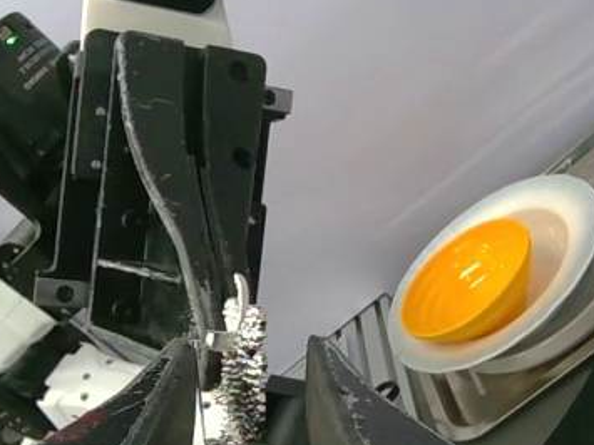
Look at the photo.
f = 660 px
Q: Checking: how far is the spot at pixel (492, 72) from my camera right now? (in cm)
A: 66.3 cm
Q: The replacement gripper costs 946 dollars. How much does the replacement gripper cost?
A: 946 dollars
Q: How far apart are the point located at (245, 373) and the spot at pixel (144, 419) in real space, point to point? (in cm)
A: 6.4 cm
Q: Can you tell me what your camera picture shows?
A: It shows a black and white robot arm near a metal rack holding an orange bowl inside a larger white dish, with dark gripper fingers at the bottom edge.
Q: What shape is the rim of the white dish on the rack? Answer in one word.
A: Round
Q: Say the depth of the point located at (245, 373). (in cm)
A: 15.6 cm
